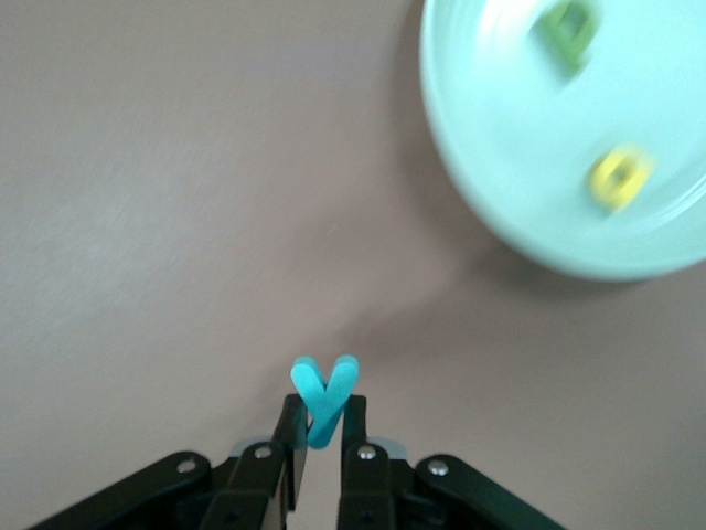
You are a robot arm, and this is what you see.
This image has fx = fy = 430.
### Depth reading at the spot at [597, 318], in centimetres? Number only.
22.9

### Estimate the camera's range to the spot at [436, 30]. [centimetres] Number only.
18.1

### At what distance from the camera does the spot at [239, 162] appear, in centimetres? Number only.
20.4

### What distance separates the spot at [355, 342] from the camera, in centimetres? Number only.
22.0

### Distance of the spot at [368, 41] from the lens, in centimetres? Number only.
20.0

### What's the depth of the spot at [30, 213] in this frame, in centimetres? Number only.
19.9

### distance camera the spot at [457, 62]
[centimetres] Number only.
19.3

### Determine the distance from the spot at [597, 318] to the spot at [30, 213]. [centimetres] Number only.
29.0

